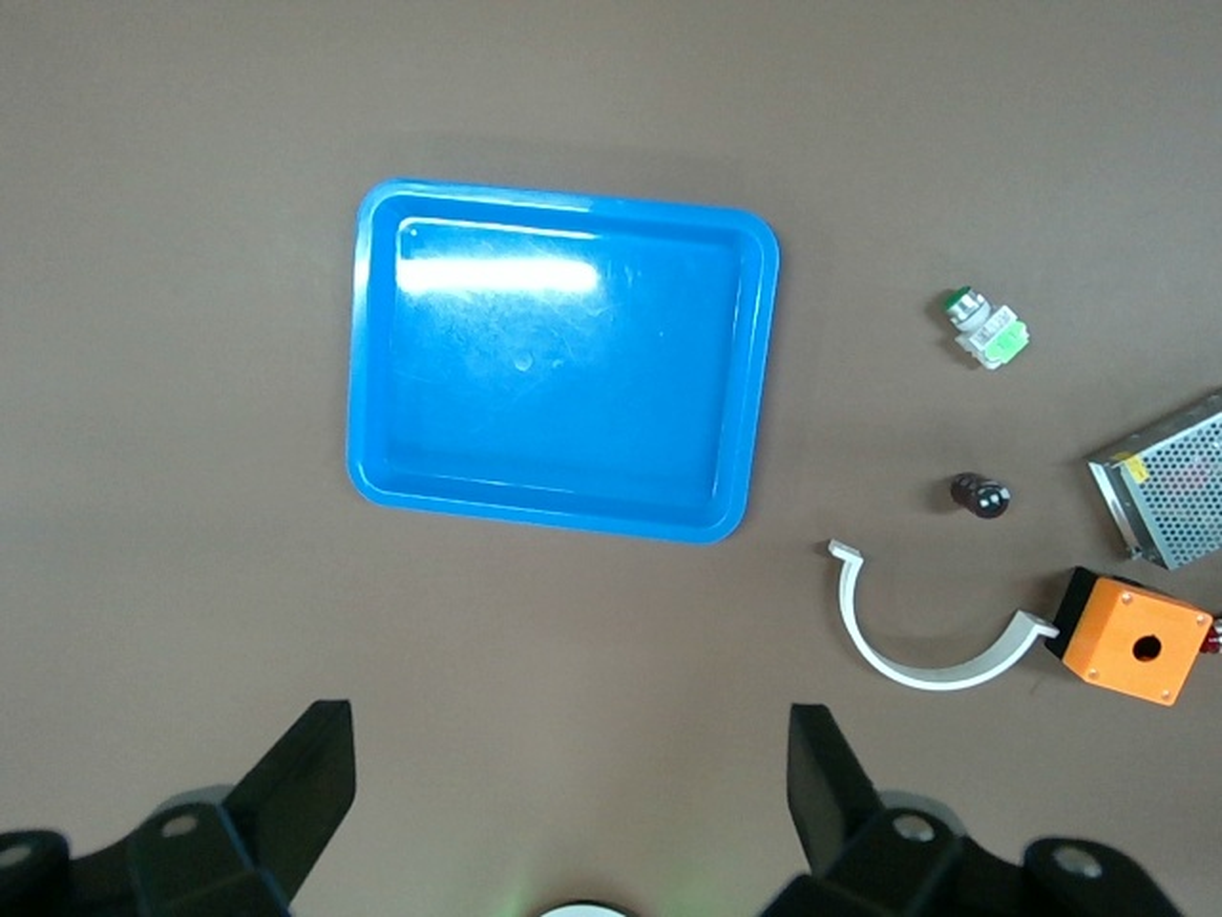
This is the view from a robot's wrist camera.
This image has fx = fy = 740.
To get the capacitor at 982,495 to the horizontal middle of the wrist-camera image, which way does it need to be moved sideways?
Answer:
left
Is a gripper opening of 73 centimetres too small to fit around the blue tray at 562,348? (Y/N)
Answer:
N
State whether the blue tray at 562,348 lies to the right or left of the capacitor as seen in the image.
Answer:
left
Picture-wise, does getting the capacitor to the blue tray at 562,348 require moving it down or up?
Answer:
up
